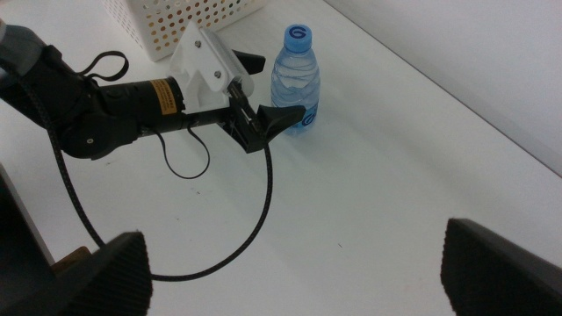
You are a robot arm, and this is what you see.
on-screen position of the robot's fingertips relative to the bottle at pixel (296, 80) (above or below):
below
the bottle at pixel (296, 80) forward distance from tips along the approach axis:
0.390 meters
